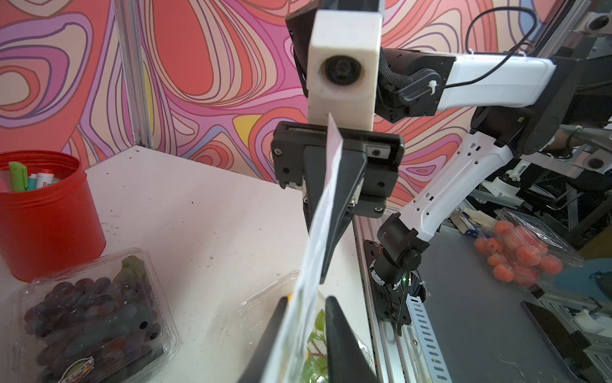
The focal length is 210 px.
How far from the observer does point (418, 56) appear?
0.23 metres

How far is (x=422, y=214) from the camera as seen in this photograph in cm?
40.4

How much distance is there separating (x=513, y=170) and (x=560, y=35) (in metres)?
0.82

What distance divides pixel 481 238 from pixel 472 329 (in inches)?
13.12

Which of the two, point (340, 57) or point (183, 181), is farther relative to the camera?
point (183, 181)

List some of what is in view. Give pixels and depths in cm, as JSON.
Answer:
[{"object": "round printed label", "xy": [77, 367], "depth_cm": 21.3}, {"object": "dark purple grape box", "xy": [93, 315], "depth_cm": 25.5}]

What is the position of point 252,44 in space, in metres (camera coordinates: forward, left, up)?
(0.577, 0.149, 0.361)

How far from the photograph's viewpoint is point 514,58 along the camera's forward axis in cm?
28.0

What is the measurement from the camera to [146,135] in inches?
27.80

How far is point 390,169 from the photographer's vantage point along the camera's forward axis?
0.18 m

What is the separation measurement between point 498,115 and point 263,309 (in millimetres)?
494

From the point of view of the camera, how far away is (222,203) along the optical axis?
1.850ft

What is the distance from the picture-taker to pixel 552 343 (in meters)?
0.46

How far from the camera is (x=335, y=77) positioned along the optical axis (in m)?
0.12

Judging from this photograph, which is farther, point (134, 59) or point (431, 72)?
point (134, 59)

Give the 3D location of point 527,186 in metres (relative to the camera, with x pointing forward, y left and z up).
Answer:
(1.113, -1.146, 0.006)

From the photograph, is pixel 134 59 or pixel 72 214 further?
pixel 134 59

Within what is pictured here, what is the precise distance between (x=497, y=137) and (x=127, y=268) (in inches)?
23.75
